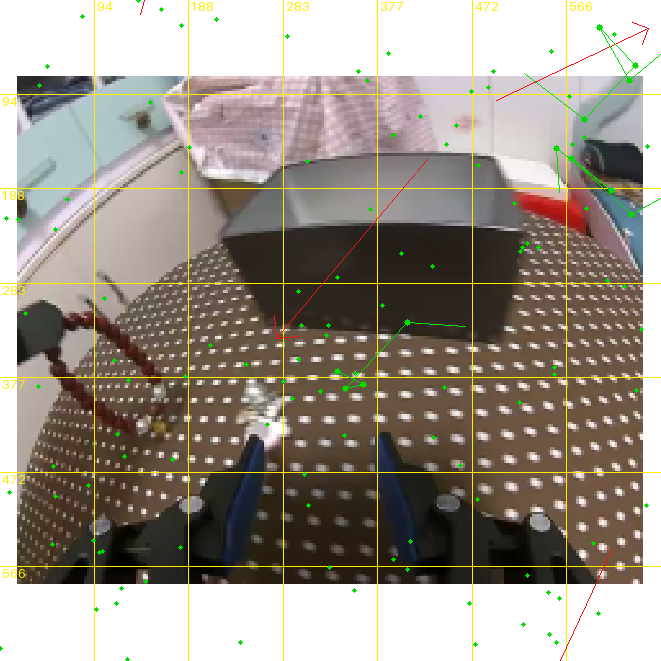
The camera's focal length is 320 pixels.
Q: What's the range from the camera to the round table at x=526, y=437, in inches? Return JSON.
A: {"estimate_in": 5}
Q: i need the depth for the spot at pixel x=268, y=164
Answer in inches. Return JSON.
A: {"estimate_in": 28}
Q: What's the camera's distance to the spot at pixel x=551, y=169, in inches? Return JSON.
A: {"estimate_in": 38}
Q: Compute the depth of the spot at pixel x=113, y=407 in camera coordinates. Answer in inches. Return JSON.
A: {"estimate_in": 7}
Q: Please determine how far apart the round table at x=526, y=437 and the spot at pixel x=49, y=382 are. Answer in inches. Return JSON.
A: {"estimate_in": 30}
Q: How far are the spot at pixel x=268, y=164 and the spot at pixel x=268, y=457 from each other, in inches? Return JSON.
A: {"estimate_in": 30}
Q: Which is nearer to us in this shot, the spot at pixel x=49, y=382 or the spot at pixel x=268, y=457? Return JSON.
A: {"estimate": "spot at pixel x=268, y=457"}
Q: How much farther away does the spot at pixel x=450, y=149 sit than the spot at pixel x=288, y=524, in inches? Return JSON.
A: {"estimate_in": 42}
